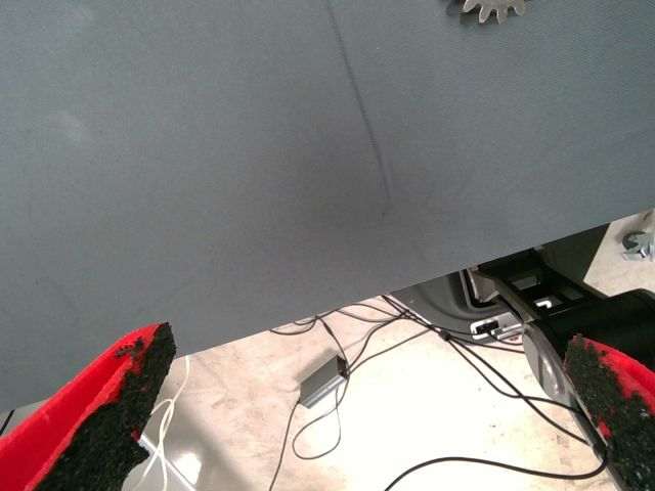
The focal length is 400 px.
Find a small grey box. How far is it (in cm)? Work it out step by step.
Location: (331, 375)
Endpoints: (299, 400), (346, 363)
Span in the image = sqrt((346 - 299)**2 + (400 - 363)**2) = 60 px
True span ~ 23.6 cm
Depth = focal length * true span / span in the image = 400 * 23.6 / 60 = 157.3 cm
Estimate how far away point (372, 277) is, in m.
0.308
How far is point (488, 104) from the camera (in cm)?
25.0
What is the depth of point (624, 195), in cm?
28.6
